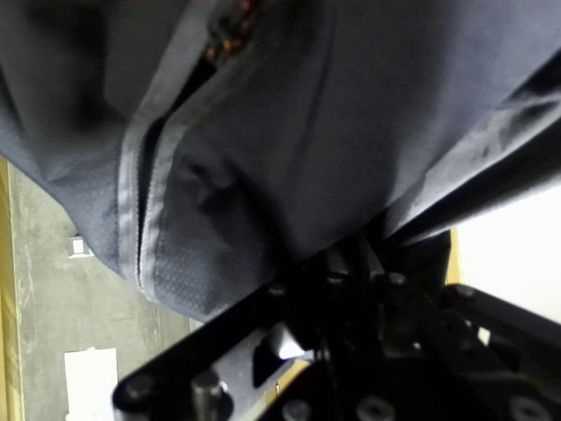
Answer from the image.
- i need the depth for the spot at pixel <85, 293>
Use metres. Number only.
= 1.644
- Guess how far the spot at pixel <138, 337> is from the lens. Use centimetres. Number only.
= 164.2
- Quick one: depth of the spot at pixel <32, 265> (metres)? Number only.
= 1.647
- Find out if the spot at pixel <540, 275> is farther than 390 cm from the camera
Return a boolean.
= False
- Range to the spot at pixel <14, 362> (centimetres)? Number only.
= 165.5
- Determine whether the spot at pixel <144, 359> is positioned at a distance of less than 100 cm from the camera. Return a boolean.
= False
